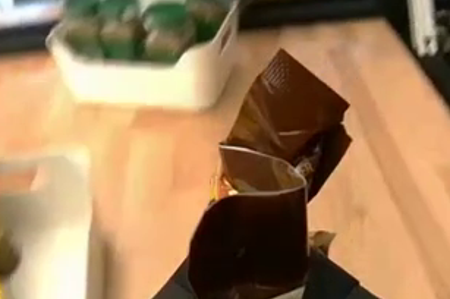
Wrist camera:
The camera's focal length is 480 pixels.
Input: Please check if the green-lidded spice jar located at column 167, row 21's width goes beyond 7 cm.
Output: Nope.
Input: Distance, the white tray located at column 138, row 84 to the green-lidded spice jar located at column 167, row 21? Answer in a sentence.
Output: The segment joining the white tray located at column 138, row 84 and the green-lidded spice jar located at column 167, row 21 has a length of 7.6 cm.
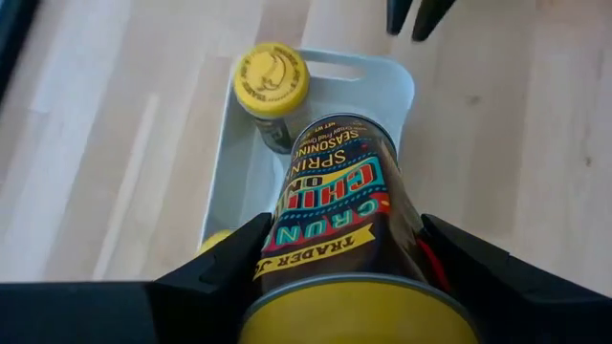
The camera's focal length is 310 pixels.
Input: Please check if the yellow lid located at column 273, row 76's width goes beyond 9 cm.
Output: Nope.
